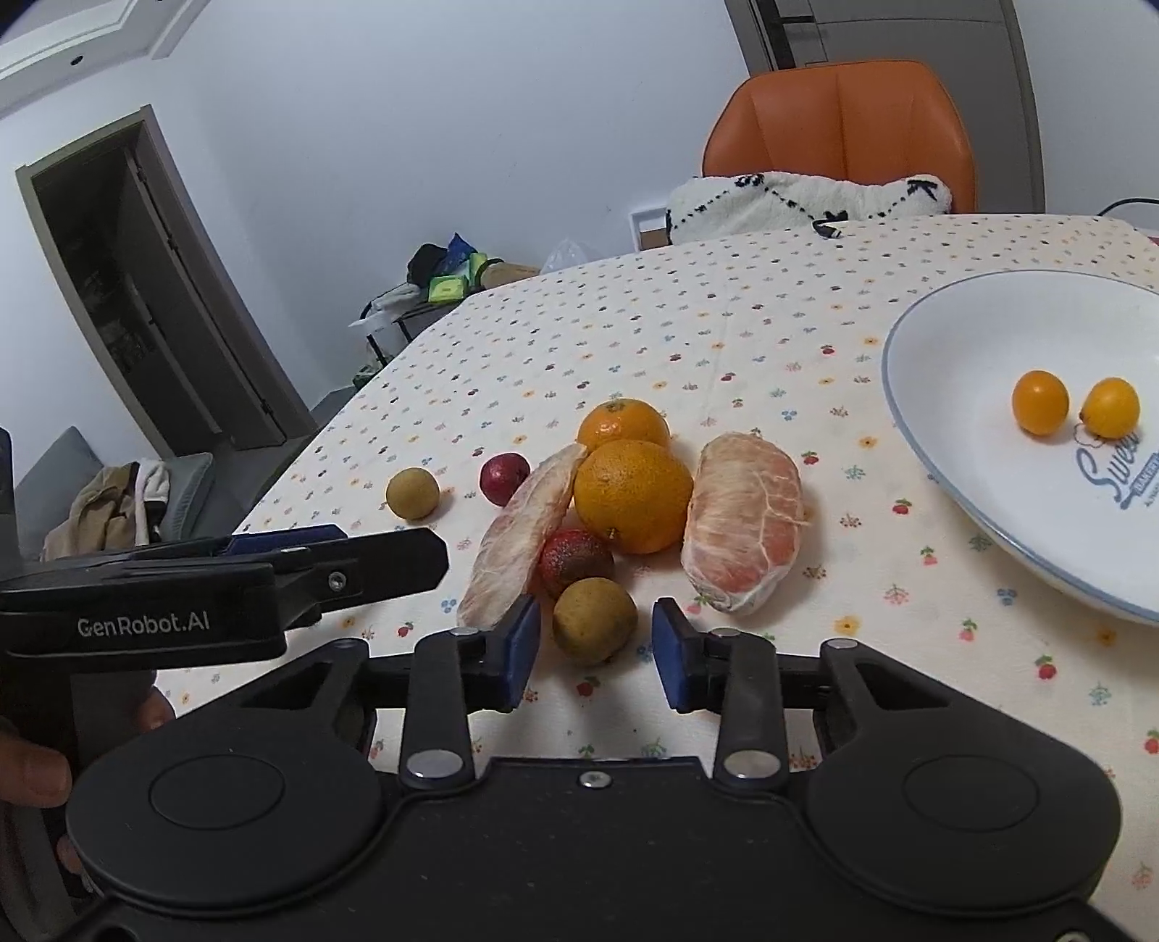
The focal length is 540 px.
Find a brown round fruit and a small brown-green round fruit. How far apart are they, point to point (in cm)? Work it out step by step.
Brown round fruit: at (573, 554), depth: about 18.2 cm
Small brown-green round fruit: at (593, 622), depth: about 15.7 cm
Gap in the image plane: about 1.8 cm
Depth gap = 18.2 - 15.7 = 2.5 cm
Distance = sqrt(gap in the image plane^2 + depth gap^2) = sqrt(1.8^2 + 2.5^2) = 3.1 cm
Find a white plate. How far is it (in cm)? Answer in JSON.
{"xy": [955, 423], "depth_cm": 17.3}
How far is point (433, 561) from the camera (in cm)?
14.9
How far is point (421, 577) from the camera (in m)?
0.146
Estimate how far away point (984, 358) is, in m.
0.189
